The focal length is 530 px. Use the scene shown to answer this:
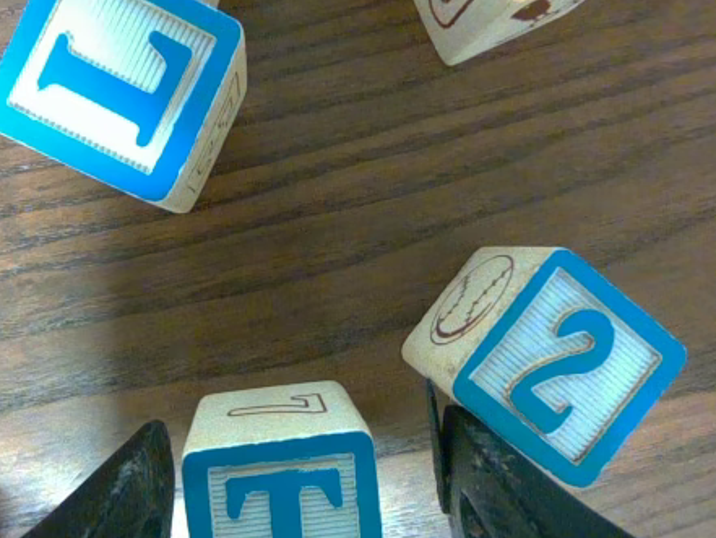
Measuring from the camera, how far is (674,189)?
12.8cm

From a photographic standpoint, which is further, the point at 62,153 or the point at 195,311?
the point at 195,311

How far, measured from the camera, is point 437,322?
0.107 meters

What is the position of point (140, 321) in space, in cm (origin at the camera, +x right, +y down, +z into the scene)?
(-4.5, 1.1, 10.5)

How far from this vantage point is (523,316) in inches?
3.45

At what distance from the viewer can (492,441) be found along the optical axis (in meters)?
0.082

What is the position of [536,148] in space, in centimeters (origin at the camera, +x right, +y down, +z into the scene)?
(3.9, -2.6, 12.1)

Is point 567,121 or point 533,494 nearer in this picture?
point 533,494

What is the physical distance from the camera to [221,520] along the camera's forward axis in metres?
0.078

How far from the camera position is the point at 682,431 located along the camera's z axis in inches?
5.12

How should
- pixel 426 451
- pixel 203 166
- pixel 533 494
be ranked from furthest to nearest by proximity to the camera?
pixel 426 451 → pixel 203 166 → pixel 533 494

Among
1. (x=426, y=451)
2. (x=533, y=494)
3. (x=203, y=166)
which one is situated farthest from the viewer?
(x=426, y=451)

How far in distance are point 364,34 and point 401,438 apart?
8.7cm

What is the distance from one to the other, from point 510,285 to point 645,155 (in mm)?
60

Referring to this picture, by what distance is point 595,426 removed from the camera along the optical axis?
0.297 ft

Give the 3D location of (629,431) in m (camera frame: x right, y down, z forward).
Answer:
(0.044, 0.027, 0.091)

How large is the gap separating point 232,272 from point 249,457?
4.2cm

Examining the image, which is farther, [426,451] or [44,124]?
[426,451]

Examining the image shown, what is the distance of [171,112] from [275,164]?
0.036m

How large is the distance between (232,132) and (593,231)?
82mm

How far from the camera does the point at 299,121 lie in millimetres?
110

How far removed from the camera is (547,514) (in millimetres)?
65

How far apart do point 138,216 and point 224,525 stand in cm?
6.1
